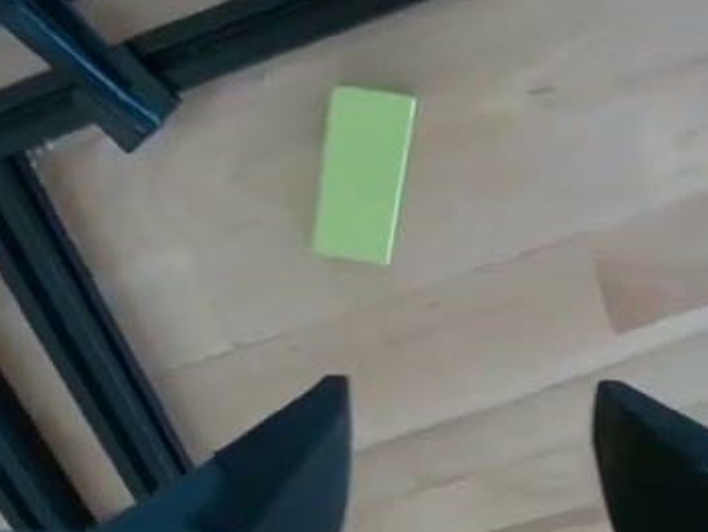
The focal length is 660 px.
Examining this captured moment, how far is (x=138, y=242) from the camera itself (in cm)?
26.0

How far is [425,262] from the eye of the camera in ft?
0.84

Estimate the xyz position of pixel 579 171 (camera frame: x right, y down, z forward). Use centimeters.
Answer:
(8.5, -3.5, 24.1)

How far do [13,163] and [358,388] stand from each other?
15.3cm

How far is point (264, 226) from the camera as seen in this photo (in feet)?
0.84

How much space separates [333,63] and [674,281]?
157mm

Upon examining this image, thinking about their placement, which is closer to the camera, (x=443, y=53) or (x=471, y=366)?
(x=443, y=53)

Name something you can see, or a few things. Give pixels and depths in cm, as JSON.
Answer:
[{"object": "light green block", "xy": [364, 173], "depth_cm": 23.4}]

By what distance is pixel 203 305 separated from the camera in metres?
0.27

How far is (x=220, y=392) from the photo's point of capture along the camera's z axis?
27.9 cm

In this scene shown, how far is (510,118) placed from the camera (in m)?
0.24

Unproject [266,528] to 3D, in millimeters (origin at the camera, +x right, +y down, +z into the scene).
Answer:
(-8, 25, 62)

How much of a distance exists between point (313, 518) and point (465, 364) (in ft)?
0.65

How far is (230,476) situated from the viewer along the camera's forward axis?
0.07 meters

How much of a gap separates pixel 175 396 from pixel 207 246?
0.226 ft

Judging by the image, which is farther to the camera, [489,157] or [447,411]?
[447,411]

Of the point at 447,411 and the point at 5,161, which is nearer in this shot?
the point at 5,161

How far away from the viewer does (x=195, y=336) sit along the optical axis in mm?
272
